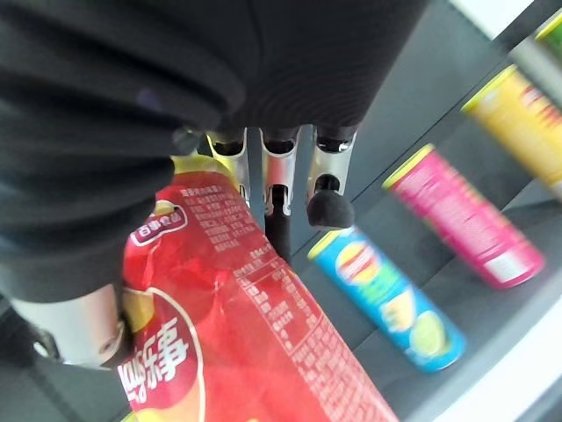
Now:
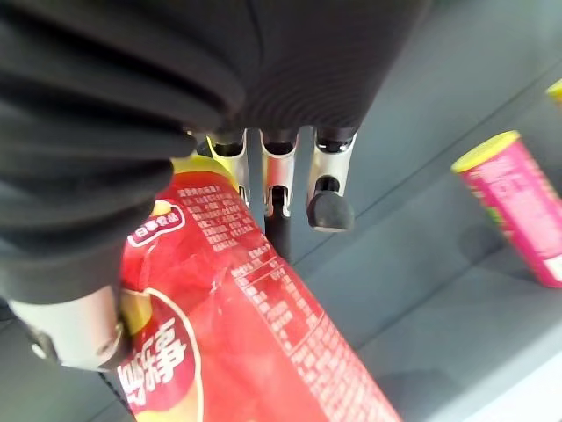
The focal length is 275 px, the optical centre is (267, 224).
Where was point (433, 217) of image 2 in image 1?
[387, 233]
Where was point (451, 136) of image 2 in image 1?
[392, 157]
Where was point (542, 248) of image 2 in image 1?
[479, 251]
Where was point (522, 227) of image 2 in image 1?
[455, 231]
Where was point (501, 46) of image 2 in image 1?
[424, 73]
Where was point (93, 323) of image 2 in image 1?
on the gripper
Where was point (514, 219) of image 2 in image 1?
[445, 225]
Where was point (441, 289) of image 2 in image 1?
hidden
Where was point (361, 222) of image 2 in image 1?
hidden
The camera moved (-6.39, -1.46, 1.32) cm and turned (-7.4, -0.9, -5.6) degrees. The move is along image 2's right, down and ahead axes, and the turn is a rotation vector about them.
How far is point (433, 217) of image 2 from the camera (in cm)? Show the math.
In image 1: (387, 233)
Lens distortion: small
With the camera's turn undone = (387, 233) rotated by (7.4, 0.9, 5.6) degrees = (393, 209)
Shift in x = 393 - 433 = -40 px
Pixels from centre = 393 - 267 = 126 px
Depth = (focal length * move right - pixels from centre * move ahead) / shift = (275 * (-6.39) - 126 * 1.32) / (-40) = (-1757.25 - 166.32) / (-40) = -1923.57 / (-40) = 48.1 cm
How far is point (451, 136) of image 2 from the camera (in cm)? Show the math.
In image 1: (392, 157)
Lens distortion: small
With the camera's turn undone = (392, 157) rotated by (7.4, 0.9, 5.6) degrees = (410, 131)
Shift in x = 410 - 451 = -41 px
Pixels from centre = 410 - 267 = 143 px
Depth = (focal length * move right - pixels from centre * move ahead) / shift = (275 * (-6.39) - 143 * 1.32) / (-41) = (-1757.25 - 188.76) / (-41) = -1946.01 / (-41) = 47.5 cm
